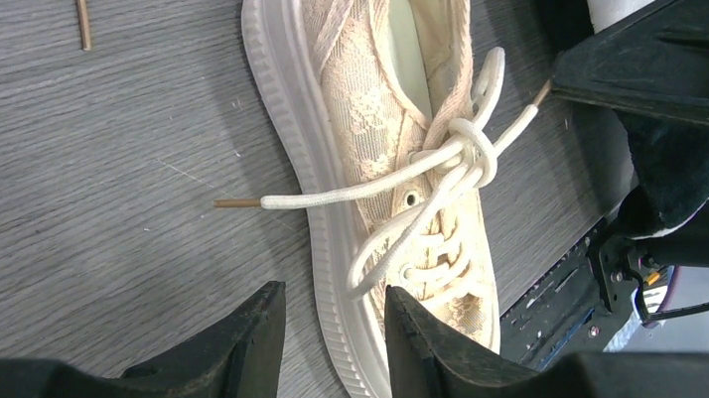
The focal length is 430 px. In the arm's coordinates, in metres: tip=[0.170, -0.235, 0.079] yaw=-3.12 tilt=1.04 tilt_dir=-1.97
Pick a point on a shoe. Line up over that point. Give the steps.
Shoe: at (362, 62)
Where the gripper would land: (256, 282)
Offset right in the image ~ 0.010 m
Offset up in the image ~ 0.082 m
Image right, in the arm's axes = (cos(yaw), sin(yaw)) = (cos(-3.12), sin(-3.12)) = (-1.000, -0.022)
Image up, in the arm's axes = (-sin(yaw), cos(yaw)) = (0.022, -1.000)
Move = offset right * image right + offset up * image up = 0.010 * (-1.000, -0.022) + 0.082 * (0.022, -1.000) = (-0.008, -0.082) m
Goal = tip + move = (0.170, -0.235) + (-0.008, -0.082) = (0.162, -0.317) m
Length of the move = sqrt((-0.008)**2 + (-0.082)**2) = 0.082 m
Lined up before the move (within 0.02 m)? 0.082 >= 0.02, so no
